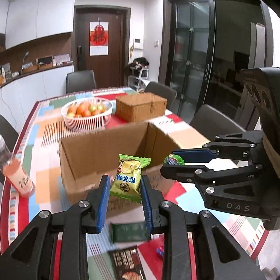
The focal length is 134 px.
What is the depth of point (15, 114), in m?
1.297
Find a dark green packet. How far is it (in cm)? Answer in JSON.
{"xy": [129, 231], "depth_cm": 25.5}
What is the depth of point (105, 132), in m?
0.312
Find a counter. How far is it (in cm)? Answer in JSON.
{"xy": [48, 189], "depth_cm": 33.5}
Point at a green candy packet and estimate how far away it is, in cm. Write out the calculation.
Location: (129, 176)
Endpoints: (125, 199), (134, 156)
Size in pixels = sqrt((134 - 125)**2 + (199 - 156)**2) = 44 px
True size ~ 4.3 cm
Distance from the camera = focal length * true size / size in pixels = 134 * 4.3 / 44 = 13.1 cm
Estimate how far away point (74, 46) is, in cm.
155.9
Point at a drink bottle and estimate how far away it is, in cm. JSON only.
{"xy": [12, 167], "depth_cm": 24.1}
